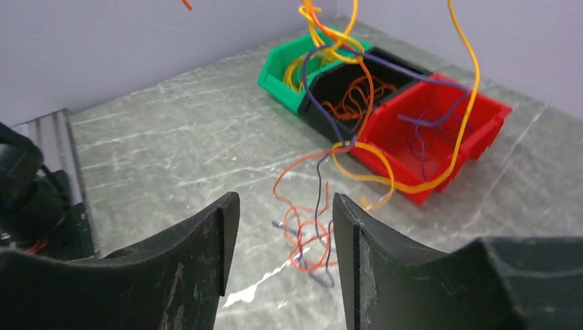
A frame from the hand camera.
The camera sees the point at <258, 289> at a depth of 13.0 inches.
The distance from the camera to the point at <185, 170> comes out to 18.1 inches.
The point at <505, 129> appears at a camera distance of 18.7 inches.
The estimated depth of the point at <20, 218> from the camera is 13.5 inches.
